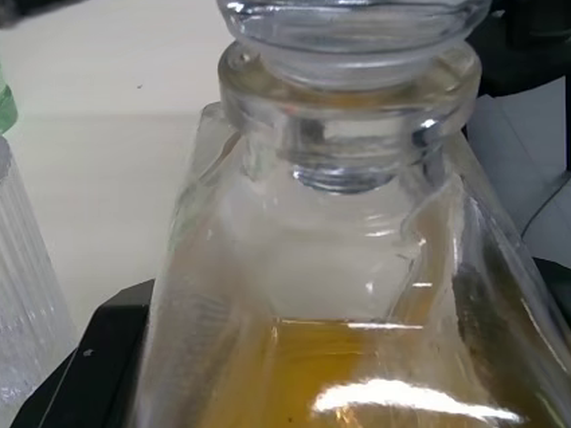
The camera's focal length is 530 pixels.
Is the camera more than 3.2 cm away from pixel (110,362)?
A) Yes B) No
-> A
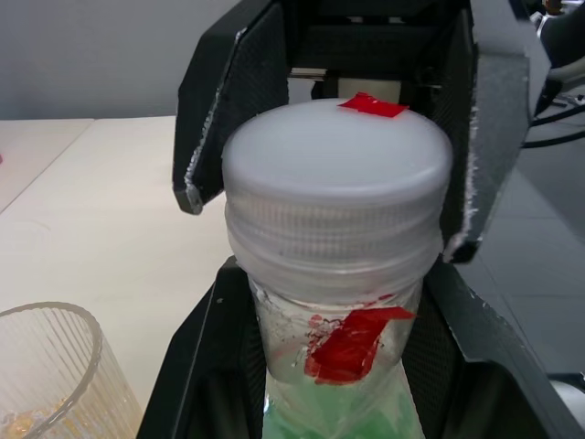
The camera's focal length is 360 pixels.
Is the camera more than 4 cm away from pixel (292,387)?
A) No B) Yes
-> B
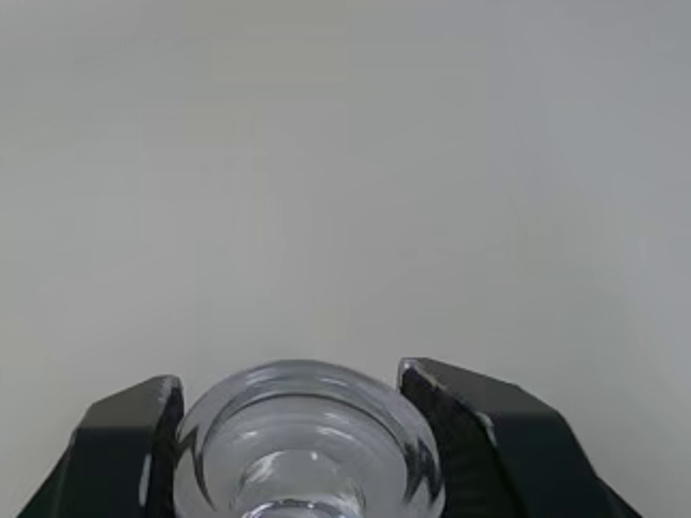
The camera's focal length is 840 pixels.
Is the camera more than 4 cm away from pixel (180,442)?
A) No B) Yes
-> B
